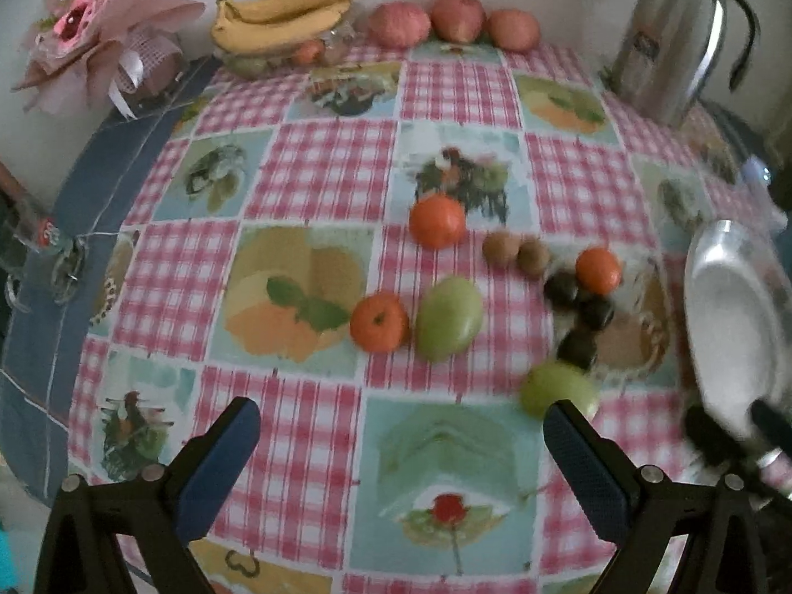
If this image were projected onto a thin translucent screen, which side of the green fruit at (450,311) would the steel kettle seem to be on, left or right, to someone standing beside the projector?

right

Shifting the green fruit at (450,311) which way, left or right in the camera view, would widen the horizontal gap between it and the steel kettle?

left

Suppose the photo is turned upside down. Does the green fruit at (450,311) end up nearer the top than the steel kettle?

yes

